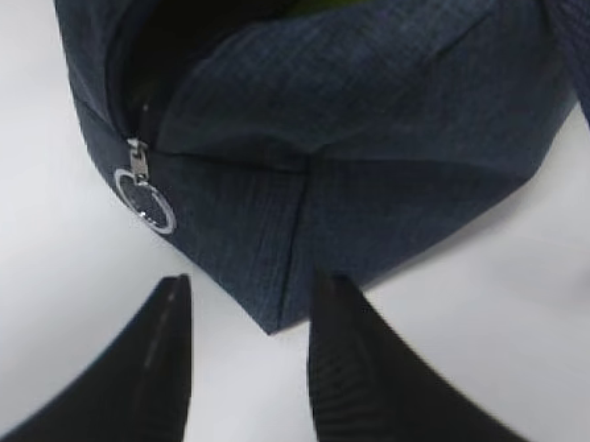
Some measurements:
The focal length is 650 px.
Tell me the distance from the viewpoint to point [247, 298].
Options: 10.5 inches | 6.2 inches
10.5 inches
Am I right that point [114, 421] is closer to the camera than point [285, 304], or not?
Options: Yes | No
Yes
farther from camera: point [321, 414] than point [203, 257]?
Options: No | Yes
No
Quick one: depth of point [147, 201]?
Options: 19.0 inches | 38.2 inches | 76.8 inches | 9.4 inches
9.4 inches
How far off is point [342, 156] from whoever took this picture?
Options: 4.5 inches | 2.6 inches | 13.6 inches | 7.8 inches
7.8 inches
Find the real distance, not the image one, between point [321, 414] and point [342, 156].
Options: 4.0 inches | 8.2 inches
4.0 inches
